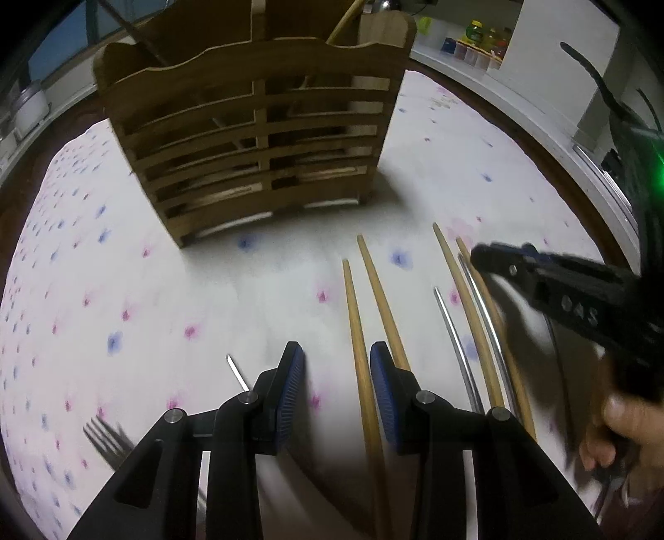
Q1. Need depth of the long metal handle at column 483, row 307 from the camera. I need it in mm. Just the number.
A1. 125

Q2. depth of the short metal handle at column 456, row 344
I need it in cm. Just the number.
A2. 11.4

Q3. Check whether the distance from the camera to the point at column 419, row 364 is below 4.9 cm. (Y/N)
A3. N.

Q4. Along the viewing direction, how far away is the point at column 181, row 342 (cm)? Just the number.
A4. 10.3

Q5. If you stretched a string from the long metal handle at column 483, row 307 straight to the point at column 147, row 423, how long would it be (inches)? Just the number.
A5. 7.4

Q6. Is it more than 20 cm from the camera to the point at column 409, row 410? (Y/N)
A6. N.

